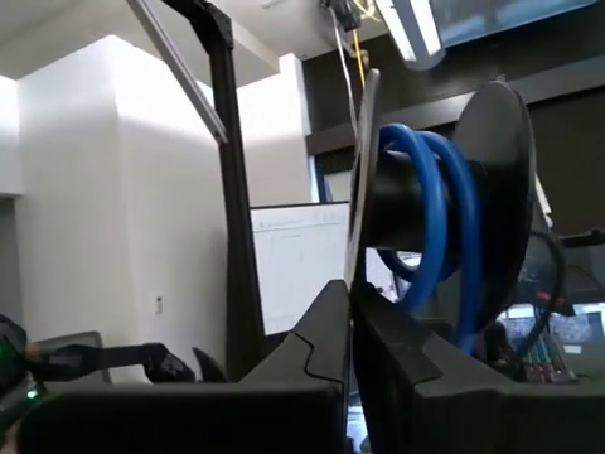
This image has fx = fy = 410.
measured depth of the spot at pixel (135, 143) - 2.86 m
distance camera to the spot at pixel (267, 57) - 3.49 m
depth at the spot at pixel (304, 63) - 3.79 m
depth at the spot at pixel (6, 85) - 3.04 m
